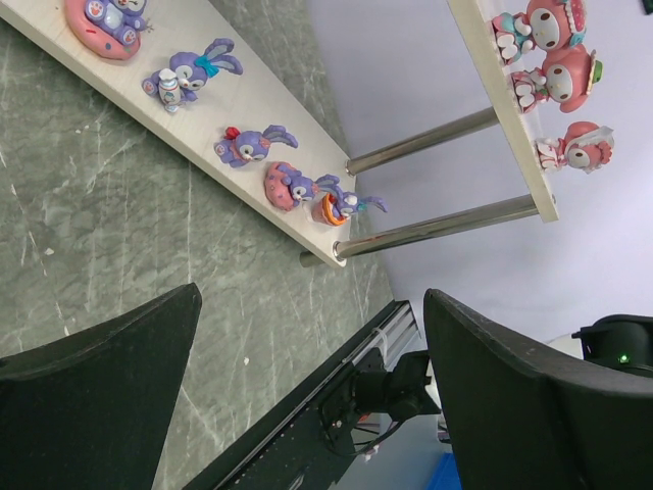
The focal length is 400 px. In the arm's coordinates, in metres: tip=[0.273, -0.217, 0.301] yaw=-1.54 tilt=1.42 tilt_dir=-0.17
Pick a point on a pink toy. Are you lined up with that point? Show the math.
Pink toy: pixel (94, 38)
Where the gripper would land if it went straight down: (21, 360)
Offset right in the picture ≈ -0.051 m (as if seen from straight overhead; perspective puts the point's pixel right of the landing spot)
Offset up in the picture ≈ 0.242 m
Picture right, in the arm's axes = (cos(yaw), sin(yaw)) = (cos(-1.54), sin(-1.54)) = (0.031, -1.000)
Picture up, in the arm's axes = (-sin(yaw), cos(yaw)) = (1.000, 0.031)
Move = offset right · picture right + offset up · picture up = -0.051 · (0.031, -1.000) + 0.242 · (1.000, 0.031) = (0.240, 0.059) m
Target = tip + move = (0.273, -0.217) + (0.240, 0.059) = (0.513, -0.158) m
Distance to move = √(0.240² + 0.059²) = 0.247 m
Lined up (within 0.02 m)? 0.247 ≥ 0.02, so no
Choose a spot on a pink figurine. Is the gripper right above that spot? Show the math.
Pink figurine: pixel (586, 147)
Where the gripper would land if it went straight down: (21, 360)
Offset right in the picture ≈ 0.257 m
Offset up in the picture ≈ 0.189 m
Picture right, in the arm's axes = (cos(yaw), sin(yaw)) = (cos(-1.54), sin(-1.54)) = (0.031, -1.000)
Picture up, in the arm's axes = (-sin(yaw), cos(yaw)) = (1.000, 0.031)
Move = offset right · picture right + offset up · picture up = 0.257 · (0.031, -1.000) + 0.189 · (1.000, 0.031) = (0.197, -0.251) m
Target = tip + move = (0.273, -0.217) + (0.197, -0.251) = (0.470, -0.468) m
Distance to move = √(0.197² + (-0.251)²) = 0.319 m
Lined up (within 0.02 m)? 0.319 ≥ 0.02, so no
